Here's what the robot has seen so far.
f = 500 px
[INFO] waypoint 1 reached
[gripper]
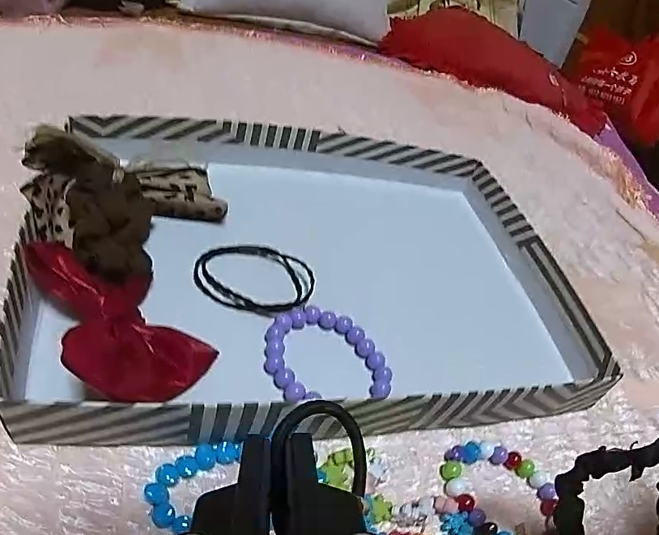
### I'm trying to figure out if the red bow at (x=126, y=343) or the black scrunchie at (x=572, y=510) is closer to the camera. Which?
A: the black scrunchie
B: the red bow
A

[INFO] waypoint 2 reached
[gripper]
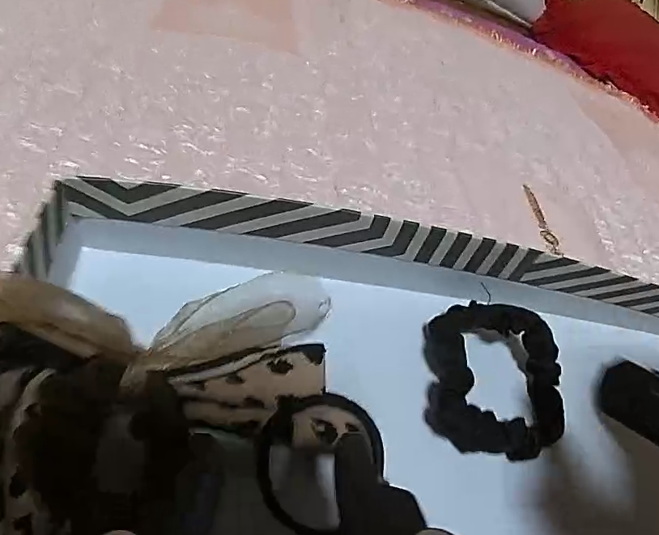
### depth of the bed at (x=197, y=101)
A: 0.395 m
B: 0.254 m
B

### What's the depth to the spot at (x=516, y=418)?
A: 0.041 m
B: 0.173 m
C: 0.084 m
B

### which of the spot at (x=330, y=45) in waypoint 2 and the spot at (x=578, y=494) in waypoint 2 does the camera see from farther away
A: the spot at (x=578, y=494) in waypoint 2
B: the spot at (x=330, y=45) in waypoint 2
B

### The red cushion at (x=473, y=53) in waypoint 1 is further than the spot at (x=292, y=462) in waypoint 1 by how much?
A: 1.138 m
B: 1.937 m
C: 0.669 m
C

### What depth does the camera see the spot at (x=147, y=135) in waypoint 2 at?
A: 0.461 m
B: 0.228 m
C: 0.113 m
B

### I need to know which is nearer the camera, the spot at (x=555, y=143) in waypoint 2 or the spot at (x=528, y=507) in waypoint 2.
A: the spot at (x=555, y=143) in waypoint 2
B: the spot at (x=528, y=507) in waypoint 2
B

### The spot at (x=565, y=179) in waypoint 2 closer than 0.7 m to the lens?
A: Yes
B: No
A

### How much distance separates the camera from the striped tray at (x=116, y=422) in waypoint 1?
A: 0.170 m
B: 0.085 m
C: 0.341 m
A

